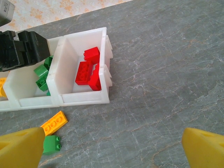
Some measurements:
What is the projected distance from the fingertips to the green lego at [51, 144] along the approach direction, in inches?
Approx. 5.1in.
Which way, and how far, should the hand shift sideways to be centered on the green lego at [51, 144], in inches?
Should be 5.1in to the left.
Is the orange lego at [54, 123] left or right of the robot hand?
Left for the orange lego at [54, 123].
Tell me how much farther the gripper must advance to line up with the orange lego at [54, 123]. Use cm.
The orange lego at [54, 123] is 17.2cm ahead.
